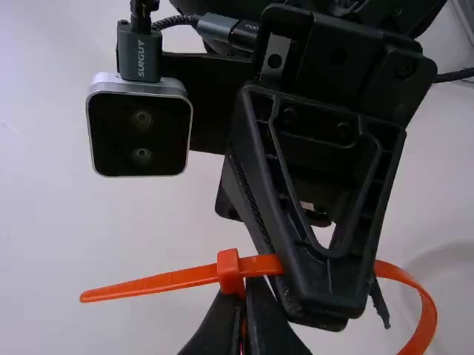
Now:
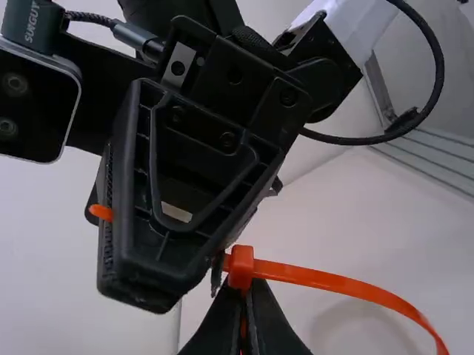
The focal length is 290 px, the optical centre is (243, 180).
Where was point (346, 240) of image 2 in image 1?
[434, 187]
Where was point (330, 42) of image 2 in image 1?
out of view
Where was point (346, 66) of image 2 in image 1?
out of view
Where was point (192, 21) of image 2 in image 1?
moved
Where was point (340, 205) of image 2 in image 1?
[423, 151]
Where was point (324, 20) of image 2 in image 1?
out of view
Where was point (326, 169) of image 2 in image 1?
hidden
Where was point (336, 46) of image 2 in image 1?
out of view
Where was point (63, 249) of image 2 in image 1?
[157, 217]
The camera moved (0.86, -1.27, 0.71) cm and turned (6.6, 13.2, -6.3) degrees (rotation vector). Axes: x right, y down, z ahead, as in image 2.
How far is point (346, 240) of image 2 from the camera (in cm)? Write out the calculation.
Match in image 1: (434, 187)
Lens distortion: small
With the camera's turn undone = (434, 187) rotated by (-6.6, -13.2, 6.3) degrees = (348, 234)
Parallax in y = 234 - 240 = -6 px, too small to triangulate
Estimated depth: about 62.3 cm
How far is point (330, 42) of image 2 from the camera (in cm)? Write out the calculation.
Match in image 1: out of view, so can't triangulate
Estimated depth: about 20.8 cm
